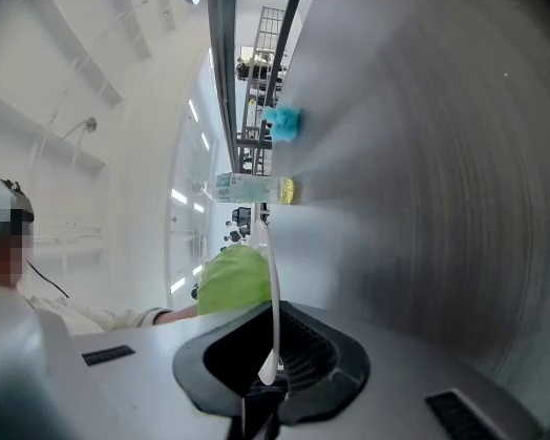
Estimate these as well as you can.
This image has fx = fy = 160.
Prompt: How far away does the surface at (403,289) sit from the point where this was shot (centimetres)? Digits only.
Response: 8.0

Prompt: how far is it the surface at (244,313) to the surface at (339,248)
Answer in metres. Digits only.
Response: 0.115

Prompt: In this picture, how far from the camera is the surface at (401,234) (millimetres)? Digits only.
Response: 87

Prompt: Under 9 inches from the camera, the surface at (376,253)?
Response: yep

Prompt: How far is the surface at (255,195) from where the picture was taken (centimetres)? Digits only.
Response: 30.5

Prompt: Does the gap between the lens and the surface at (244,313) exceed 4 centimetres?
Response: yep

